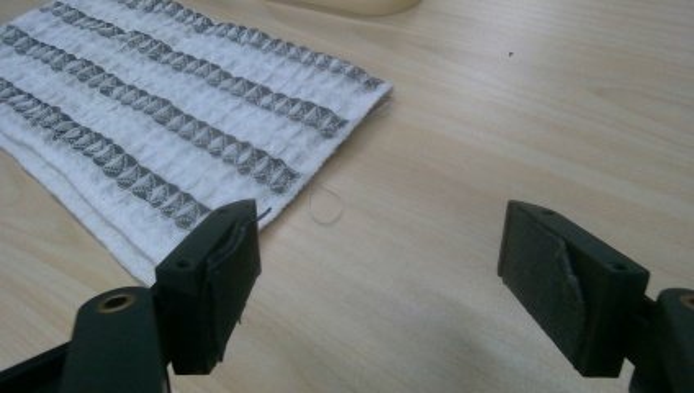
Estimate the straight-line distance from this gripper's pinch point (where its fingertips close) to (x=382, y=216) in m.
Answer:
0.039

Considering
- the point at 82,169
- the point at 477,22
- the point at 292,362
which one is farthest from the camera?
the point at 477,22

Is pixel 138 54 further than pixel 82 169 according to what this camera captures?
Yes

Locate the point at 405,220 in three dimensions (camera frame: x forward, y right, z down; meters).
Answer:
(0.149, 0.024, 0.010)

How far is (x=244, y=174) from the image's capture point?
0.542 feet

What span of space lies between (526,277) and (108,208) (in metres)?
0.173

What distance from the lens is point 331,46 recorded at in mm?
219

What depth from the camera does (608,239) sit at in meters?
0.136

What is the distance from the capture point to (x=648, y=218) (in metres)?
0.139

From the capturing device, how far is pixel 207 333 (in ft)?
0.217

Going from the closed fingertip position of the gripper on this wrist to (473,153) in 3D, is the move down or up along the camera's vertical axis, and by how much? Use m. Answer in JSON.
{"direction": "up", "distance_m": 0.027}

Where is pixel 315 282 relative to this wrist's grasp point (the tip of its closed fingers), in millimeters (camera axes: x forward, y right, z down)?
(25, -21, 27)

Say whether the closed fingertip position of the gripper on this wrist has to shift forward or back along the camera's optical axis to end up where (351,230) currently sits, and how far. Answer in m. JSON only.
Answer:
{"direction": "forward", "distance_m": 0.036}

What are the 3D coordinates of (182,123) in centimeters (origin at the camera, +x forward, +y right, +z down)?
(19.1, -8.8, -3.9)

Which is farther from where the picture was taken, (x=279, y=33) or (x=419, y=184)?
(x=279, y=33)

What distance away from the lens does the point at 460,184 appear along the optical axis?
15.6 cm

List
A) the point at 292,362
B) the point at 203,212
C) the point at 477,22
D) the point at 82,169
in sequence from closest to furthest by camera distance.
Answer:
the point at 292,362 < the point at 203,212 < the point at 82,169 < the point at 477,22

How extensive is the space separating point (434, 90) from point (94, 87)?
0.204 m

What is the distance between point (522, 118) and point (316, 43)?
0.129 metres

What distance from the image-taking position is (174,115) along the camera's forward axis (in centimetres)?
19.5

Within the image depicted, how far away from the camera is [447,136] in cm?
17.2

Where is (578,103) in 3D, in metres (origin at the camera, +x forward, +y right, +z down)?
(0.176, 0.116, -0.046)

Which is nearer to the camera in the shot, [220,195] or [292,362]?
[292,362]

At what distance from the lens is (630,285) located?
62mm

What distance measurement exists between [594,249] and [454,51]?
16.8cm

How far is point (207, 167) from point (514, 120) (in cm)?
15.2

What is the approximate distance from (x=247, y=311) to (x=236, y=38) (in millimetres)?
179
